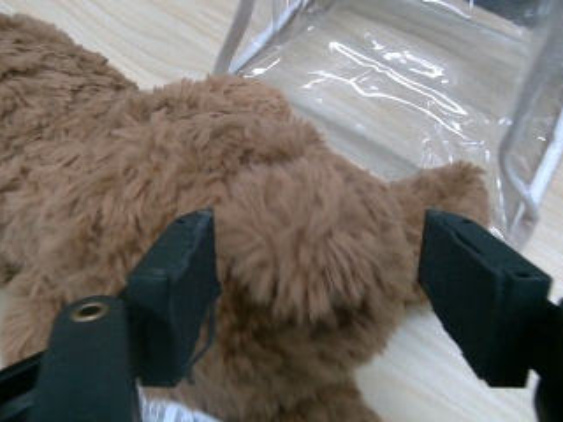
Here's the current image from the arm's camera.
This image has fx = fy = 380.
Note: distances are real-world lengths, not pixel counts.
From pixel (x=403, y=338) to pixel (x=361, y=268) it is 12.1cm.
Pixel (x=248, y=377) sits 13.1cm from the camera.
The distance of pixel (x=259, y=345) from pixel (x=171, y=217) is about 5.0cm.
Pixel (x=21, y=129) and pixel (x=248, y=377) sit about 14.9cm from each other.
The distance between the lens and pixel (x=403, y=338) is 21.1cm.
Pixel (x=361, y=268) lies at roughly 11.3cm from the camera.
